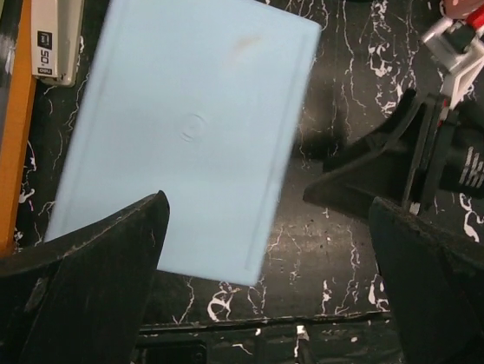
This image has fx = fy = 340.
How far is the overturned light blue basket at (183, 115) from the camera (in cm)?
30.3
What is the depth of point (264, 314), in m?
0.411
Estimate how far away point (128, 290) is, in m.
0.108
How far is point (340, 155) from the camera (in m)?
0.363
